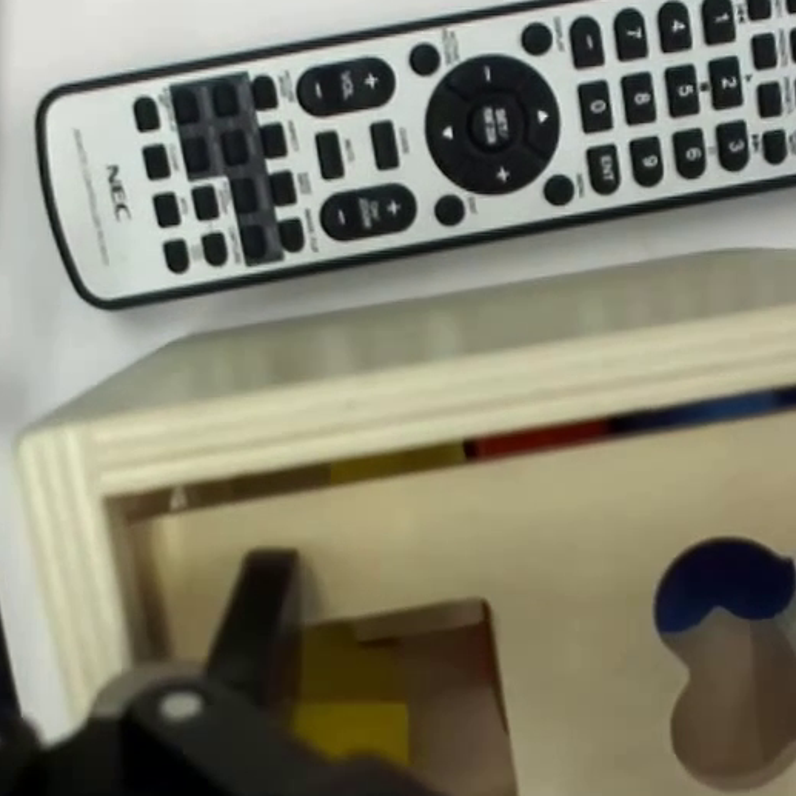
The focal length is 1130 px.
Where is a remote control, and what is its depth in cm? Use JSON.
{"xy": [314, 156], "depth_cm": 24.1}
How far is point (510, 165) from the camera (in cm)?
24.4
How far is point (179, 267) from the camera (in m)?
0.241
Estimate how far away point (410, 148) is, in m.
0.242
